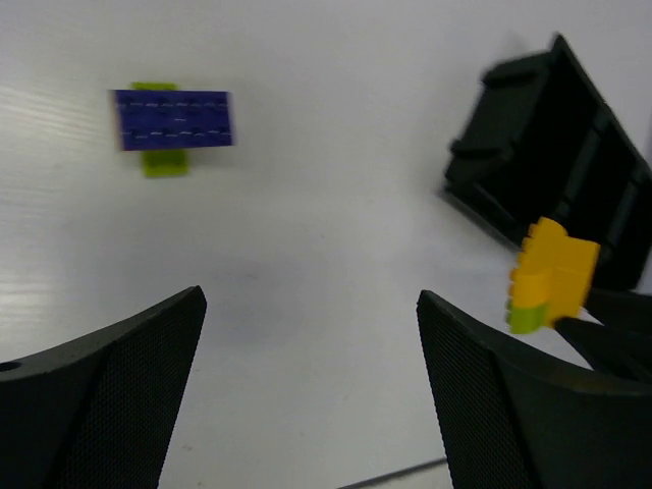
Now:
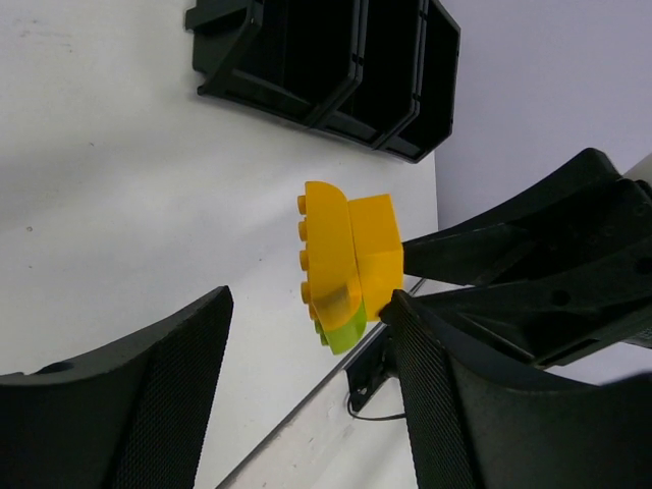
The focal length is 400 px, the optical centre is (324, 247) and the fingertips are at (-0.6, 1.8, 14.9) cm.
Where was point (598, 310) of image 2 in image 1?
out of view
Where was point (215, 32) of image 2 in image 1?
[469, 158]
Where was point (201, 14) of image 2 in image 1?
[464, 145]
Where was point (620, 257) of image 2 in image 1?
out of view
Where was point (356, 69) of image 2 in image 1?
[563, 207]
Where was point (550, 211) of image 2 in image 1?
out of view
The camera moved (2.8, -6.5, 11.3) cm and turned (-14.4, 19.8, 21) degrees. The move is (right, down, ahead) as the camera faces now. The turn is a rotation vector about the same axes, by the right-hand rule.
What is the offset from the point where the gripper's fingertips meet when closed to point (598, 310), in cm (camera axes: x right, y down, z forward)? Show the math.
In image 1: out of view, so can't triangulate
Estimated depth ≈ 17.0 cm
Right of the camera ≈ 11.8 cm
Down from the camera ≈ 2.7 cm
From the fingertips = (right, down, depth) - fingertips = (11.8, 2.7, 17.0) - (-0.6, 1.8, 14.9) = (12.4, 0.9, 2.1) cm
If I closed now, would that point be between the fingertips? no
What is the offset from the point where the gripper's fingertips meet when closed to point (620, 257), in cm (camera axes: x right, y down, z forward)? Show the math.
In image 1: out of view, so can't triangulate
Estimated depth ≈ 15.9 cm
Right of the camera ≈ 12.0 cm
Down from the camera ≈ 0.4 cm
From the fingertips = (right, down, depth) - fingertips = (12.0, 0.4, 15.9) - (-0.6, 1.8, 14.9) = (12.6, -1.4, 1.0) cm
If I closed now, would that point be between the fingertips? no
